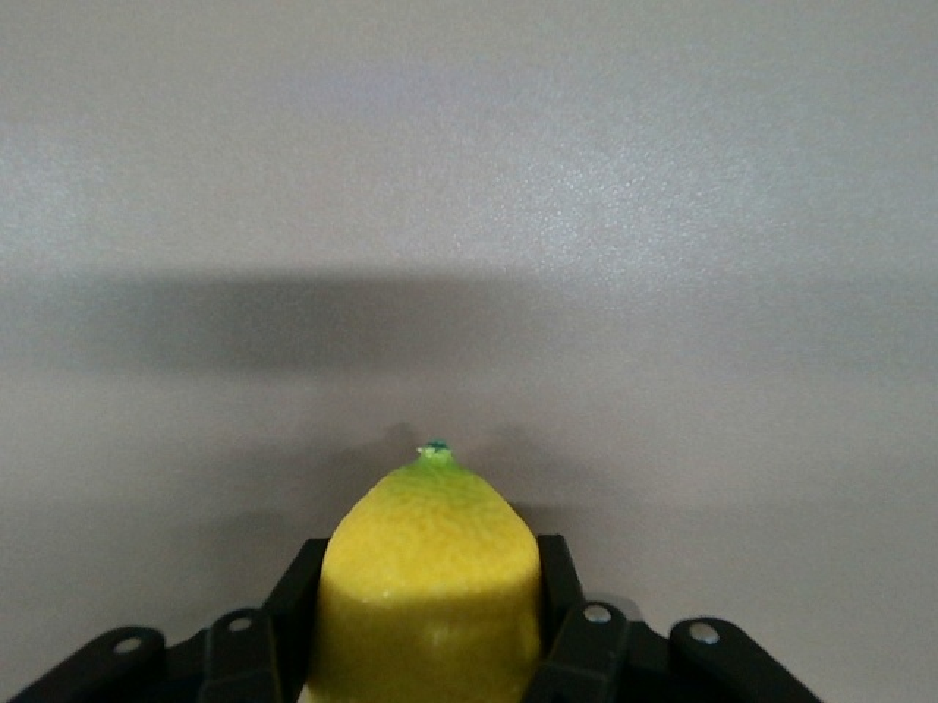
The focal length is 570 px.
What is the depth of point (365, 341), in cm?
16.6
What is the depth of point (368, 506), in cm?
14.1
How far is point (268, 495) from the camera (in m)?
0.17
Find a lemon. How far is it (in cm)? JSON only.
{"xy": [428, 601], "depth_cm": 12.0}
